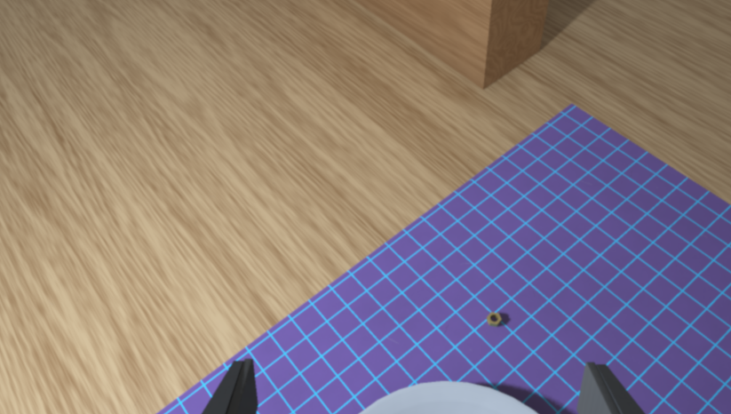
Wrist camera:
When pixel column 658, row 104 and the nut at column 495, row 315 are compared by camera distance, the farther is pixel column 658, row 104.
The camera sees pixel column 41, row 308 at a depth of 1.3 metres.
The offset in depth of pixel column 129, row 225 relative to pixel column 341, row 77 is -0.2 metres.
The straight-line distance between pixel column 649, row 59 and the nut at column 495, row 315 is 1.4 metres.
